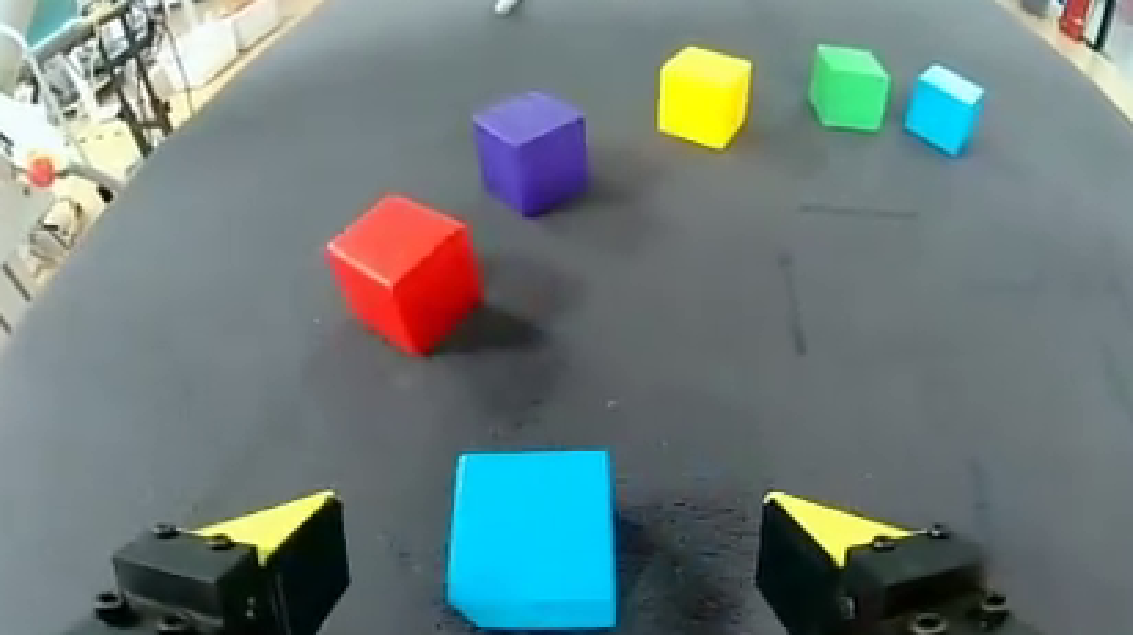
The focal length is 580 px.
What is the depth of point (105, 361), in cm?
16.6
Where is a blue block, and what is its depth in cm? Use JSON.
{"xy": [534, 512], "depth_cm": 9.4}
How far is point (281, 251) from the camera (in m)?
0.202
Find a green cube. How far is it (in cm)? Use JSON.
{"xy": [851, 86], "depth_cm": 22.8}
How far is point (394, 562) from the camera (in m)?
0.122
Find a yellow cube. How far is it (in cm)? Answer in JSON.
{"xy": [705, 86], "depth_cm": 21.6}
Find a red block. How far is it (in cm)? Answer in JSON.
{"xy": [405, 262], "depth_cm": 14.8}
